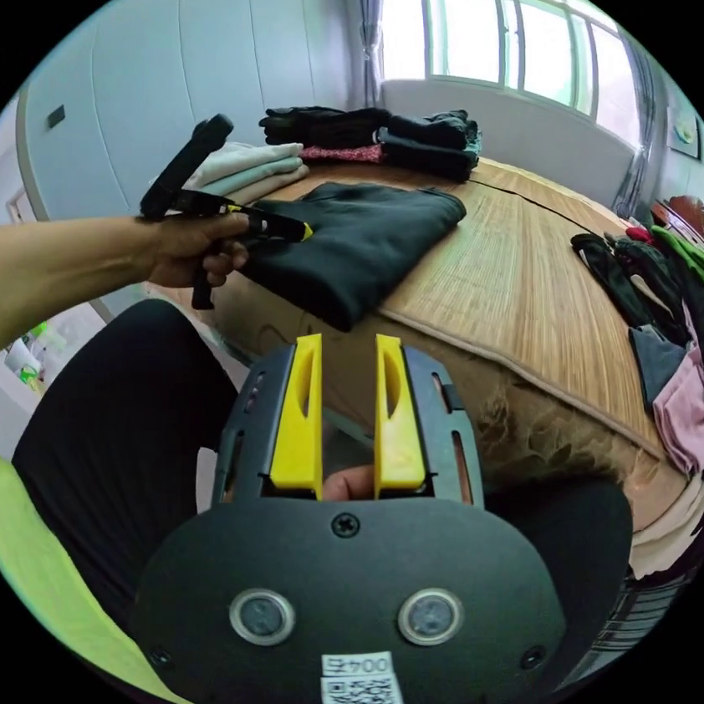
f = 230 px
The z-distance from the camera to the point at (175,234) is 19.1 centimetres.
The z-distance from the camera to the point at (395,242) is 28.1 centimetres.
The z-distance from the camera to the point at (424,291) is 28.2 centimetres.
